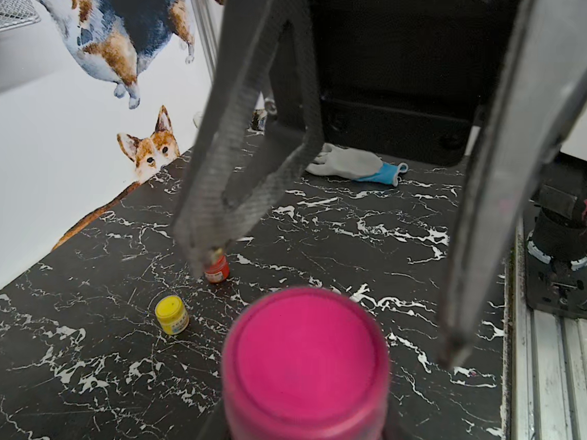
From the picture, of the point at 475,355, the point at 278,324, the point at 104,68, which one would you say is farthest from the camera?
the point at 104,68

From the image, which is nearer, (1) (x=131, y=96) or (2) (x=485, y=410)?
(2) (x=485, y=410)

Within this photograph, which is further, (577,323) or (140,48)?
(140,48)

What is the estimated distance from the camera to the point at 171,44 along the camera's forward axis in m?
0.81

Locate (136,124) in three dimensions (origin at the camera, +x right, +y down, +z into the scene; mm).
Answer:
(-347, -201, 771)

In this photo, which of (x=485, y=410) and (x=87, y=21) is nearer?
(x=485, y=410)

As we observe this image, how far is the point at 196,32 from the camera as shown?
0.85 m

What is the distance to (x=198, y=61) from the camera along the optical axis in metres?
0.88

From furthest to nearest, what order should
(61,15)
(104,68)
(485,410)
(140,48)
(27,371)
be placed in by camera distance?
(140,48) > (104,68) > (61,15) > (27,371) > (485,410)

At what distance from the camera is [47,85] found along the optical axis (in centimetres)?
61.3

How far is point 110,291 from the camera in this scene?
52.8cm

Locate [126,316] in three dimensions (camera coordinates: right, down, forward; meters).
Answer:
(-0.225, 0.122, 0.488)

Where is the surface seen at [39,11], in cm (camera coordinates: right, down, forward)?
(-42.8, -33.2, 58.2)

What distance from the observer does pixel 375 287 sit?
0.47 metres

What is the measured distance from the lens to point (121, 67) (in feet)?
2.36

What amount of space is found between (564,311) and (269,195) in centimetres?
44.2

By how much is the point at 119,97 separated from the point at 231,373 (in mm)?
798

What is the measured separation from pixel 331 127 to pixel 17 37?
26.99 inches

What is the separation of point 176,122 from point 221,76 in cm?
84.0

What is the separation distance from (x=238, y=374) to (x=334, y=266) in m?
0.45

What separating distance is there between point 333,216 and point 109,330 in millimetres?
359

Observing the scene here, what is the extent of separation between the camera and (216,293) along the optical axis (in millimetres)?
497

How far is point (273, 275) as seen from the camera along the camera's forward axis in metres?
0.51
